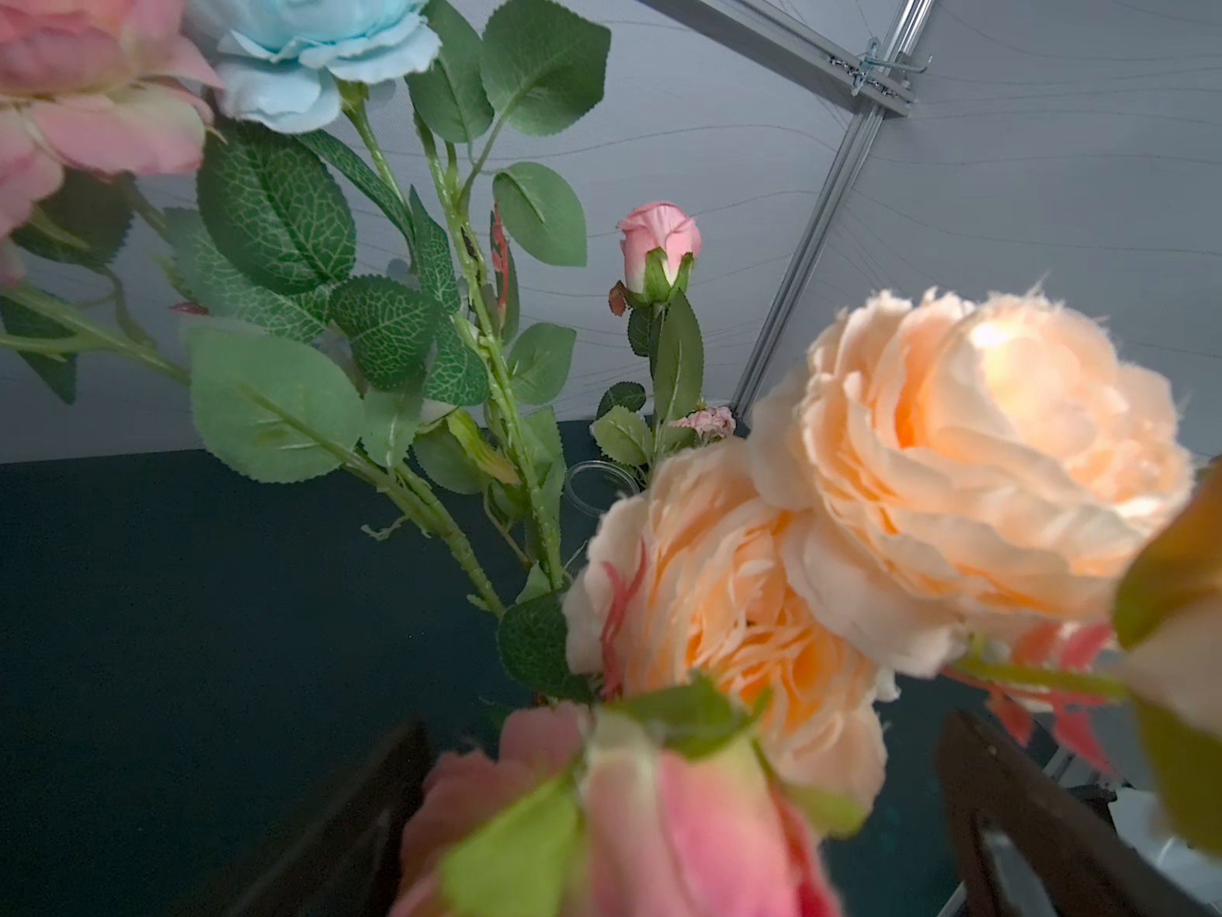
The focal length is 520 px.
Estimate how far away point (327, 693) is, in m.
0.439
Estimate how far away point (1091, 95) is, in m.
0.620
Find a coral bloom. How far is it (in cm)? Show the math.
Position in the image: (977, 460)
Edges: (798, 519), (1170, 398)
Size in pixels = √((1170 − 798)² + (519 − 398)²) = 391 px
Real size ≈ 7.1 cm
Depth = focal length × real size / size in pixels = 520 × 7.1 / 391 = 9.4 cm
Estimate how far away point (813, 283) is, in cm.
96.6
